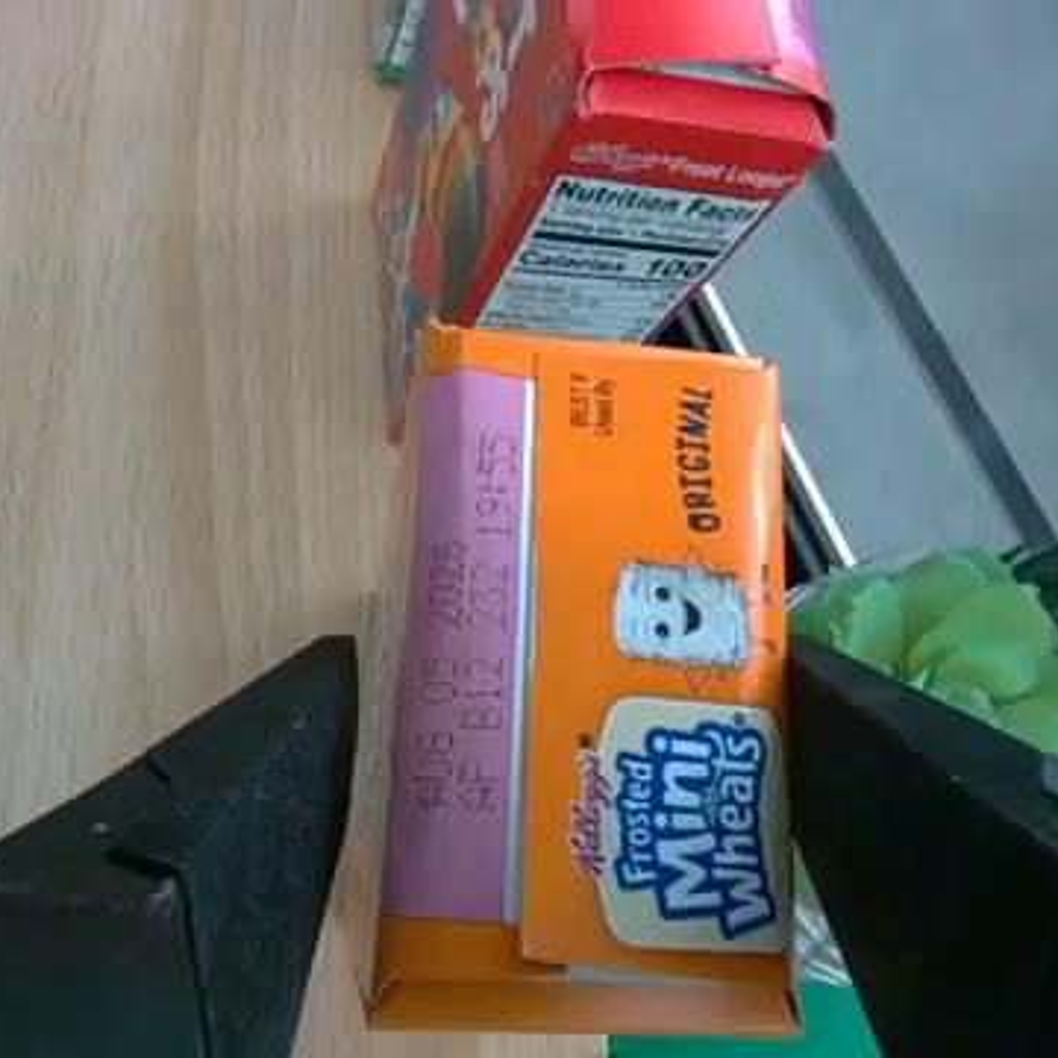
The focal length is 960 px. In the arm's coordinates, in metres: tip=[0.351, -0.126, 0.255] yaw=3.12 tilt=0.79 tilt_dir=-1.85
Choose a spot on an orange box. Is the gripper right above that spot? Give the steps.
Orange box: at (586, 706)
Spot straight below the gripper: (583, 686)
Gap right in the image ≈ -0.004 m
Gap up in the image ≈ -0.006 m
Image right, in the arm's axes = (cos(yaw), sin(yaw)) = (cos(3.12), sin(3.12)) = (-1.000, 0.022)
Image up, in the arm's axes = (-sin(yaw), cos(yaw)) = (-0.022, -1.000)
Move = gap right * image right + gap up * image up = -0.004 * (-1.000, 0.022) + (-0.006) * (-0.022, -1.000) = (0.004, 0.006) m
Goal = tip + move = (0.351, -0.126) + (0.004, 0.006) = (0.355, -0.120) m
Length of the move = sqrt(0.004^2 + 0.006^2) = 0.007 m
Lined up (within 0.02 m)? 0.007 < 0.02, so yes
